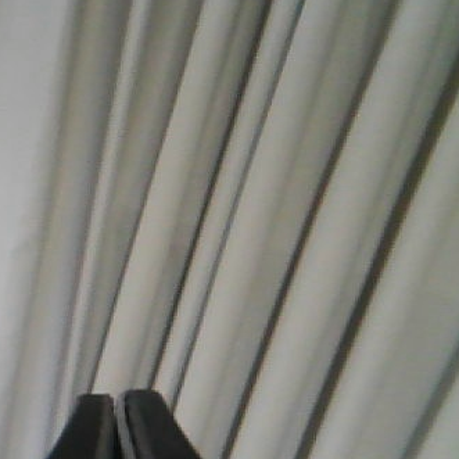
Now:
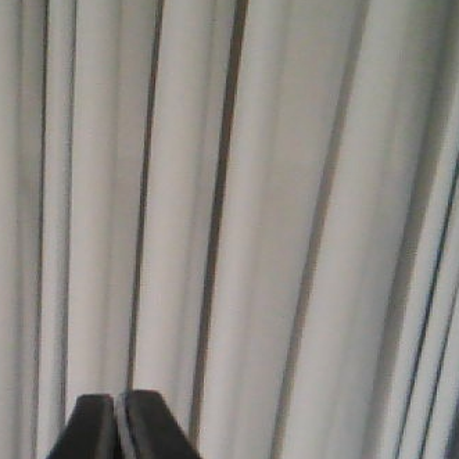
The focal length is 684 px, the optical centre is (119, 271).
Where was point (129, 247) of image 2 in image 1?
[257, 333]
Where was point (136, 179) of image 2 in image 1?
[281, 272]
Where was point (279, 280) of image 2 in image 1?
[399, 406]
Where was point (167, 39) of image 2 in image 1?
[346, 153]
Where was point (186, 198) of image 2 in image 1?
[326, 304]
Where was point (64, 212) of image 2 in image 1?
[205, 287]
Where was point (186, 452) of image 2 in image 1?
on the gripper
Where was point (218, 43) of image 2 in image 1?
[396, 167]
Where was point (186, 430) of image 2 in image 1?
out of view
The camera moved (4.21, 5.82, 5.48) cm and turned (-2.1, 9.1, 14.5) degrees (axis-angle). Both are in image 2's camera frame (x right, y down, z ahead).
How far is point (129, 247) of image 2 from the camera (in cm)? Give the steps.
In image 1: (257, 333)
Lens distortion: small
With the camera's turn undone = (257, 333) rotated by (2.1, -9.1, -14.5) degrees = (155, 285)
Parallax in y = 285 − 247 = 38 px
Pixels from centre = 285 − 271 = 14 px
Depth = (focal length × move down − pixels from centre × move ahead) / parallax = (684 × 5.82 − 14 × 5.48) / 38 = (3980.88 − 76.72) / 38 = 3904.16 / 38 = 102.7 cm
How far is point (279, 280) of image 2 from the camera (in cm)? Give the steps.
In image 1: (399, 406)
Lens distortion: small
With the camera's turn undone = (399, 406) rotated by (2.1, -9.1, -14.5) degrees = (299, 317)
Parallax in y = 317 − 280 = 37 px
Pixels from centre = 317 − 271 = 46 px
Depth = (focal length × move down − pixels from centre × move ahead) / parallax = (684 × 5.82 − 46 × 5.48) / 37 = (3980.88 − 252.08) / 37 = 3728.8 / 37 = 100.8 cm
